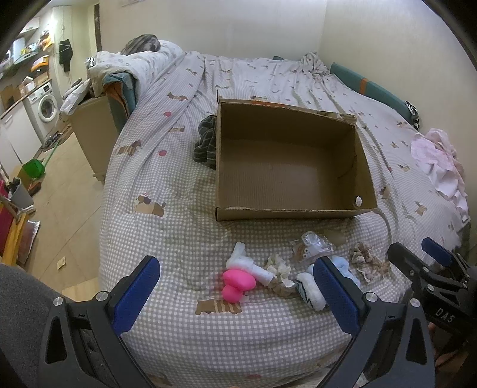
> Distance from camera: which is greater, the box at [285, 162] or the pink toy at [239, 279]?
The box
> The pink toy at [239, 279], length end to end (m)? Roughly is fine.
~0.04 metres
